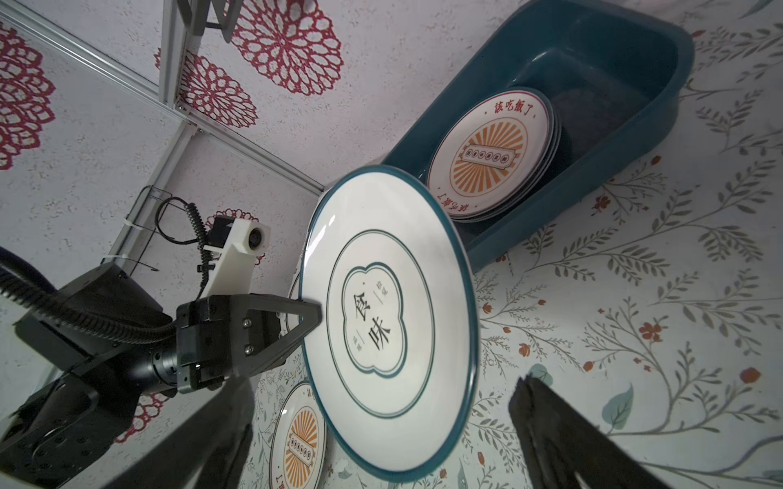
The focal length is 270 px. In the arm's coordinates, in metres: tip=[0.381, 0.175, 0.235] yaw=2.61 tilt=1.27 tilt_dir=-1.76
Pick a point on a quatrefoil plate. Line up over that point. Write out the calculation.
Quatrefoil plate: at (390, 322)
Going straight down, the gripper lands at: (462, 406)
Offset right in the image ≈ -0.046 m
Offset up in the image ≈ 0.049 m
Image right, in the arm's axes = (cos(yaw), sin(yaw)) = (cos(2.61), sin(2.61)) = (-0.862, 0.507)
Image up, in the arm's axes = (-sin(yaw), cos(yaw)) = (-0.507, -0.862)
Move = offset right * image right + offset up * image up = -0.046 * (-0.862, 0.507) + 0.049 * (-0.507, -0.862) = (0.015, -0.066) m
Target = tip + move = (0.381, 0.175) + (0.015, -0.066) = (0.396, 0.109) m
Distance to move = sqrt(0.015^2 + (-0.066)^2) = 0.068 m
Lined up already (within 0.02 m)? 0.068 >= 0.02, so no
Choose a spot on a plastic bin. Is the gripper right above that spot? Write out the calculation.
Plastic bin: at (614, 63)
Going straight down, the gripper lands at: (462, 406)
Offset right in the image ≈ 0.149 m
Offset up in the image ≈ 0.281 m
Image right, in the arm's axes = (cos(yaw), sin(yaw)) = (cos(2.61), sin(2.61)) = (-0.862, 0.507)
Image up, in the arm's axes = (-sin(yaw), cos(yaw)) = (-0.507, -0.862)
Move = offset right * image right + offset up * image up = 0.149 * (-0.862, 0.507) + 0.281 * (-0.507, -0.862) = (-0.271, -0.167) m
Target = tip + move = (0.381, 0.175) + (-0.271, -0.167) = (0.110, 0.008) m
Distance to move = sqrt((-0.271)^2 + (-0.167)^2) = 0.318 m
Lined up (within 0.02 m)? 0.318 >= 0.02, so no
